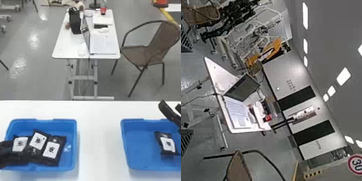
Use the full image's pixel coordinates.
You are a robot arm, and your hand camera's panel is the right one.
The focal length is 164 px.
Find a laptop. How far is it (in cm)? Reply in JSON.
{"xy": [243, 87], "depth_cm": 125.2}
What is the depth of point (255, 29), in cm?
434.3
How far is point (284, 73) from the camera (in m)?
8.498
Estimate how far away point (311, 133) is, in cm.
886.6
